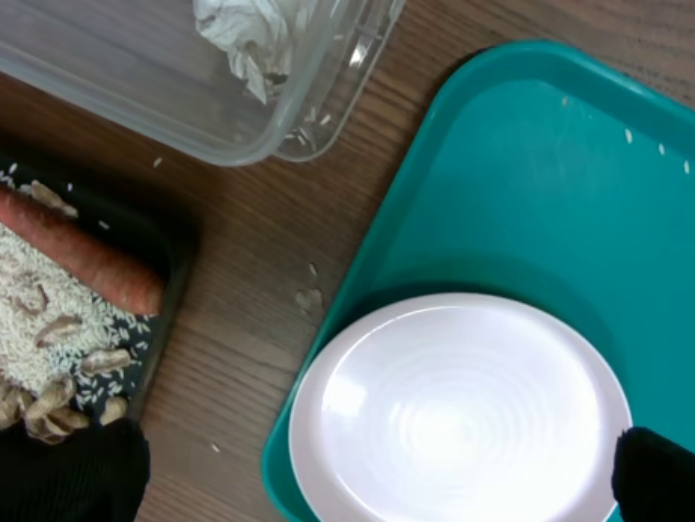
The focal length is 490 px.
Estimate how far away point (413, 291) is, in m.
0.27
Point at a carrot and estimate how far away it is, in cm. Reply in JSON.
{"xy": [107, 270], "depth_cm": 25.1}
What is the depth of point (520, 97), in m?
0.24
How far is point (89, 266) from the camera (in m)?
0.25
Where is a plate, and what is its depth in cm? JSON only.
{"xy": [460, 415], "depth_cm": 28.6}
